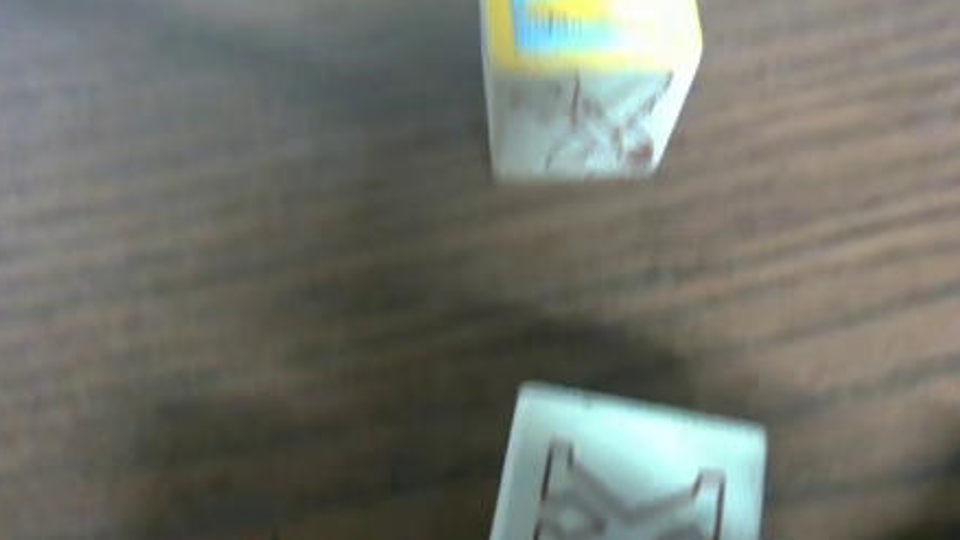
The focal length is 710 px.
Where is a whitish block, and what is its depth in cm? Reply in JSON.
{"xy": [589, 7], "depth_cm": 10.0}
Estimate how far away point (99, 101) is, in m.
0.13
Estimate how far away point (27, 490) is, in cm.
10.7
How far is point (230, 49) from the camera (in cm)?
13.2
